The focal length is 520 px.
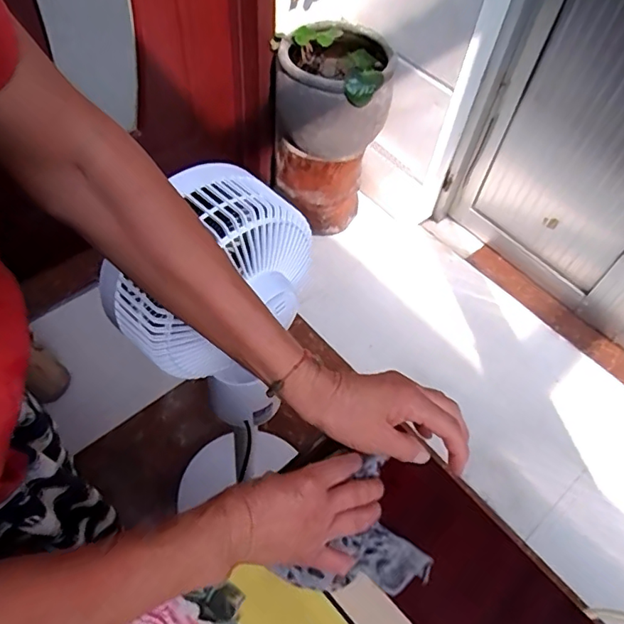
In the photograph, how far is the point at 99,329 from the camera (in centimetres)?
134.3

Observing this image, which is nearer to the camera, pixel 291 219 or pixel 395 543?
pixel 395 543

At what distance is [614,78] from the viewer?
127.0 centimetres

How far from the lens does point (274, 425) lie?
4.166ft

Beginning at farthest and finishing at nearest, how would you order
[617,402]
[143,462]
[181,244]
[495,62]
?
[617,402] → [495,62] → [143,462] → [181,244]

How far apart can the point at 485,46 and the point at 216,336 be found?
4.081 feet

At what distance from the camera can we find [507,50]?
132.8cm

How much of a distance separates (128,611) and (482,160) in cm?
159.3

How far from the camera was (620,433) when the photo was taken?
149.8 cm

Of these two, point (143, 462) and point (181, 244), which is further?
point (143, 462)

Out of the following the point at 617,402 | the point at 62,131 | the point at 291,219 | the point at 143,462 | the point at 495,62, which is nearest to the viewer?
the point at 62,131

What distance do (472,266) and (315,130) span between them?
0.670 m

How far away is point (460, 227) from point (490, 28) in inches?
25.23

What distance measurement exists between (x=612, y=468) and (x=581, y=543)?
0.428 metres

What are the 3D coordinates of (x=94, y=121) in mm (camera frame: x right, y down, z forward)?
(-135, -118, 326)

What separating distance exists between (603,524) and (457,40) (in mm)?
1195

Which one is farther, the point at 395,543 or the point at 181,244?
the point at 395,543

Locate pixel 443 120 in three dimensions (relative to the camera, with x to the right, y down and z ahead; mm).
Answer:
(362, -525, 1440)

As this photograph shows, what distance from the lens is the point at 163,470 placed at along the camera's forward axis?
4.005ft

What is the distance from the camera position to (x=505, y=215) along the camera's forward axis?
1.706 metres

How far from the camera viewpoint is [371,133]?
1.377 m

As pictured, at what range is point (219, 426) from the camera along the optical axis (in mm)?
1274

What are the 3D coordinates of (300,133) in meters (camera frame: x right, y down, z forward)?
(-0.029, -0.473, 1.396)
